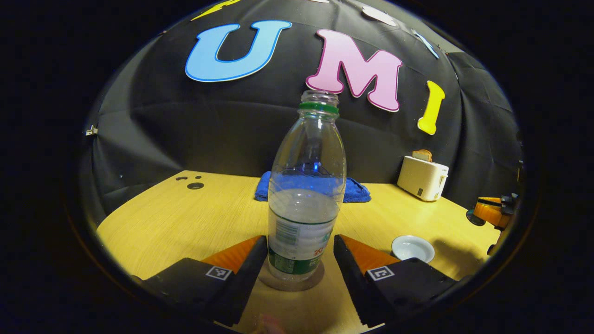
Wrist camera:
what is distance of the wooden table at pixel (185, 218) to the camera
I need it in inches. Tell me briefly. Around 8.9in.
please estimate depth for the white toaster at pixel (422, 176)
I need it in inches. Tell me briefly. The white toaster at pixel (422, 176) sits about 16.4in away.
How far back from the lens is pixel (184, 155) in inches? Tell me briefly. About 15.7in from the camera.
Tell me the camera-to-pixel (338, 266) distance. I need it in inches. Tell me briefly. Depth: 6.7in.
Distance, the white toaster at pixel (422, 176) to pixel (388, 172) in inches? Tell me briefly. Estimated: 6.1in.
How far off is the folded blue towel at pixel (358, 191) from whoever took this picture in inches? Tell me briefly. Estimated at 16.6in.
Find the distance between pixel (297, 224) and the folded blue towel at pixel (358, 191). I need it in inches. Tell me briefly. Roughly 14.6in.
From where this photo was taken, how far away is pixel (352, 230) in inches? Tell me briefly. 10.5in or so.
